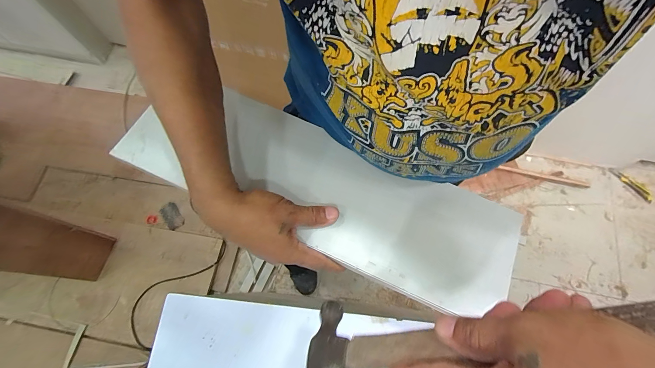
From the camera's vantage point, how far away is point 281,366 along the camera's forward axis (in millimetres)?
437

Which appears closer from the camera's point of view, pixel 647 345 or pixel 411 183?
pixel 647 345

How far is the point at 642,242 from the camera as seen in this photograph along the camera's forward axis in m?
1.326

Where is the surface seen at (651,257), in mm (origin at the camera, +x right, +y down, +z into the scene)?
(1403, 320, 1301)

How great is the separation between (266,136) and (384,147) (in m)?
0.170

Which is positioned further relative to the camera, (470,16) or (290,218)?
(290,218)

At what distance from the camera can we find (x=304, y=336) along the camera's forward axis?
1.480 ft

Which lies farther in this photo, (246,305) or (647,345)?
(246,305)

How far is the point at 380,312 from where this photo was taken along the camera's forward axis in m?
1.208

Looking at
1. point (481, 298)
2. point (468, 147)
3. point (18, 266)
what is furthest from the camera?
point (18, 266)

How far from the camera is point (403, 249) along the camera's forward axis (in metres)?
0.354

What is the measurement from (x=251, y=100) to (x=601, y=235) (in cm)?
163.9

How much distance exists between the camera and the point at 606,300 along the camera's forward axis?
1.203m

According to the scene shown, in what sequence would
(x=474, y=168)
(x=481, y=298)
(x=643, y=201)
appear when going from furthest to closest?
(x=643, y=201) → (x=481, y=298) → (x=474, y=168)

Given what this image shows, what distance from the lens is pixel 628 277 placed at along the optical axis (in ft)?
4.124

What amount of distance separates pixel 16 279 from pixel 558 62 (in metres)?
1.793

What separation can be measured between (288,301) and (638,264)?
4.915 feet

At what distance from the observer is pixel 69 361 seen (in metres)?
1.075

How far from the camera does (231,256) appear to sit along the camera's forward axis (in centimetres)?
127.8

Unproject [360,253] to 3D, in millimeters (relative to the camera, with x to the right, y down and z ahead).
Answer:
(39, 81, 347)

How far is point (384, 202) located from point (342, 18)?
22.9 centimetres

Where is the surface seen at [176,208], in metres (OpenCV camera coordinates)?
(-0.676, 0.110, 1.343)

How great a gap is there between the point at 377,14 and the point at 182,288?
4.245 ft
